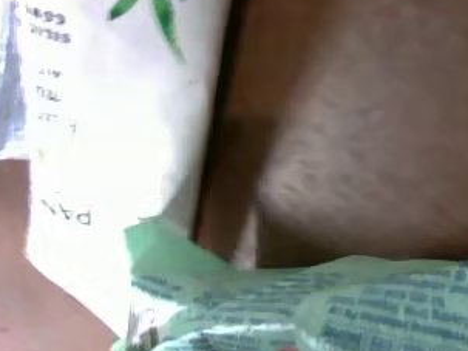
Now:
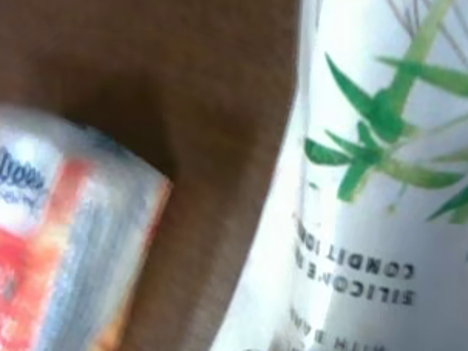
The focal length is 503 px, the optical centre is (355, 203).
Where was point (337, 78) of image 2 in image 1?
out of view
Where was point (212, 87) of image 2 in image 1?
out of view
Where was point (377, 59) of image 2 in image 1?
out of view
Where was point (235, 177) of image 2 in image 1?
out of view
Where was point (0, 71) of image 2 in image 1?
out of view
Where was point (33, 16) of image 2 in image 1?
out of view
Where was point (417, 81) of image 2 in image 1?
out of view
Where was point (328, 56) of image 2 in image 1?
out of view
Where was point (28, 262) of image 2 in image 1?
out of view
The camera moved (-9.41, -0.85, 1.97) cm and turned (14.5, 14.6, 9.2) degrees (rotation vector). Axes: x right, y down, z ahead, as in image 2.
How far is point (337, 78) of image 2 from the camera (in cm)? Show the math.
Same point in image 1: out of view, so can't triangulate
Depth by eye ≈ 6.8 cm
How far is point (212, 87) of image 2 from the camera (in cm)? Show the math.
Same point in image 1: out of view, so can't triangulate
Depth by eye ≈ 13.0 cm
